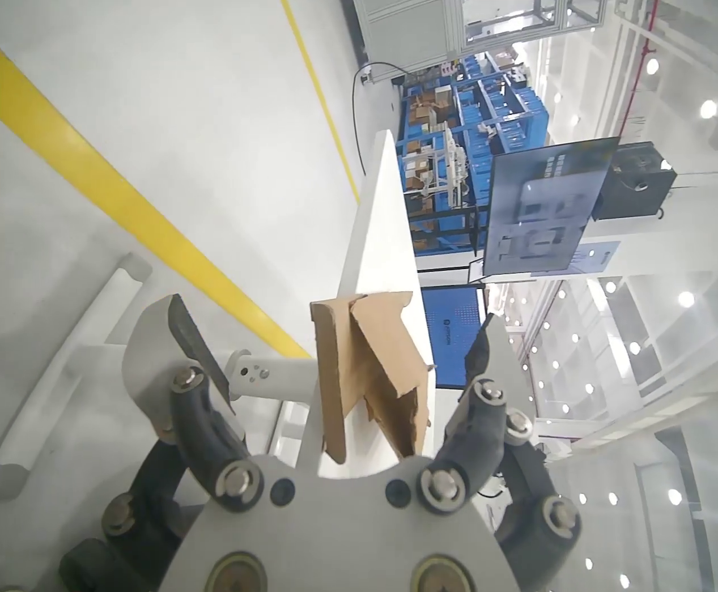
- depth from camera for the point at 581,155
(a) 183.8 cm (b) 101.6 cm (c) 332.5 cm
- (a) 183.8 cm
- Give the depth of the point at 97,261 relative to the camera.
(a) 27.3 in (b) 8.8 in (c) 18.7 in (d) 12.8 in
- (c) 18.7 in
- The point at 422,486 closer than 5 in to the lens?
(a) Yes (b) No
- (a) Yes
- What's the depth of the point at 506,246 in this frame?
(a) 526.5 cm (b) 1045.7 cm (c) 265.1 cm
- (c) 265.1 cm
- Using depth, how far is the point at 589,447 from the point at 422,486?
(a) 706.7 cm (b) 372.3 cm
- (a) 706.7 cm
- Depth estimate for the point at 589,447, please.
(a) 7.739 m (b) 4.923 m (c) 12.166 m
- (b) 4.923 m
